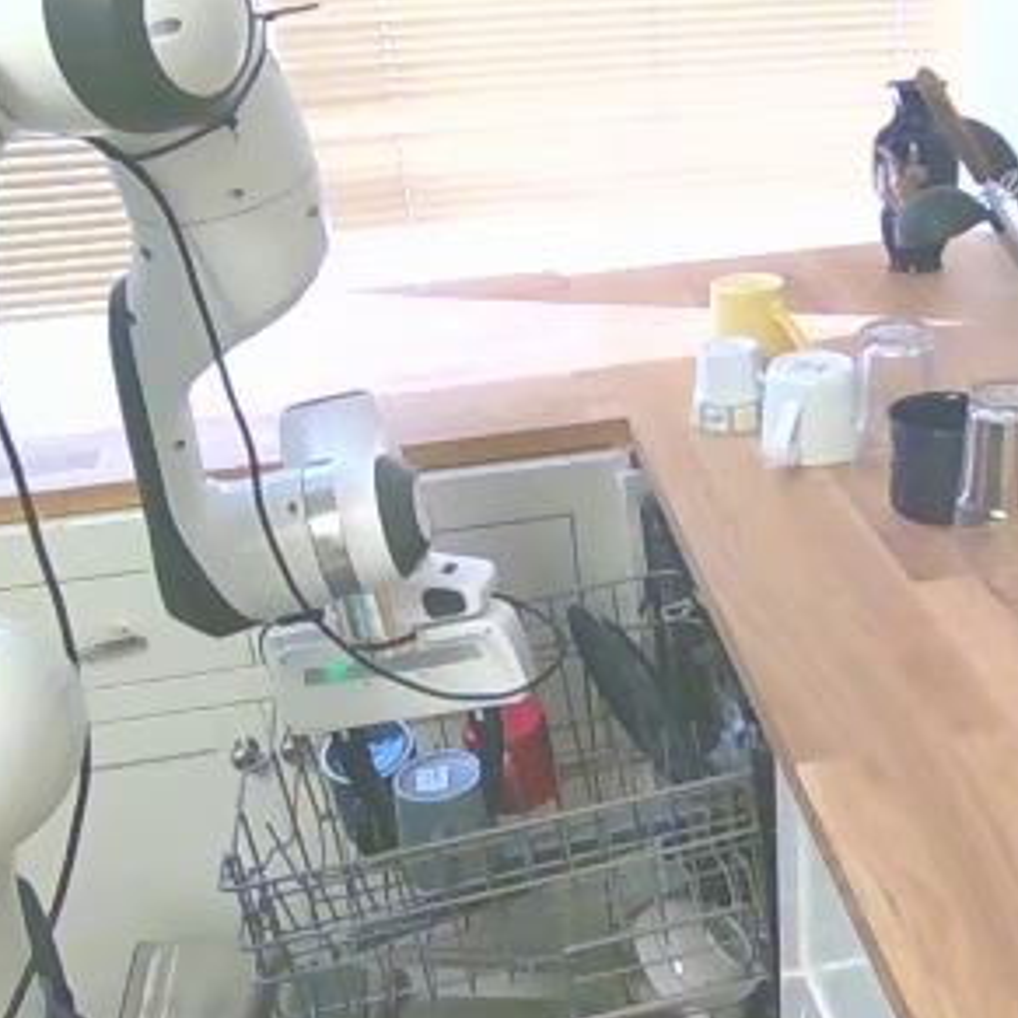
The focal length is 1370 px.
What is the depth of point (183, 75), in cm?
61.2
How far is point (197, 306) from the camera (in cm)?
77.8
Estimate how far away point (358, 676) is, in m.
1.047
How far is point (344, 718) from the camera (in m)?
1.058
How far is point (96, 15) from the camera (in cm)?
58.0
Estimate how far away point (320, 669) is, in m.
1.051
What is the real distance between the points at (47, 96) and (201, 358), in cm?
21.8
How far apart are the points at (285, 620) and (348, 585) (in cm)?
16.6
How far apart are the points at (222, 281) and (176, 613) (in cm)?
24.8
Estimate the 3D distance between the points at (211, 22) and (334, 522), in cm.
36.7
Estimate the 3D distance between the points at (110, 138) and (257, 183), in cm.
7.6
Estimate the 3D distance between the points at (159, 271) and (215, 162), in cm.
8.0
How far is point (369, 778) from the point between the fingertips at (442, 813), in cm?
6.5
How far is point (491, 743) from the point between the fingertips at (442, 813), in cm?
8.1
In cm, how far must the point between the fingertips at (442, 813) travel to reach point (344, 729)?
10.5
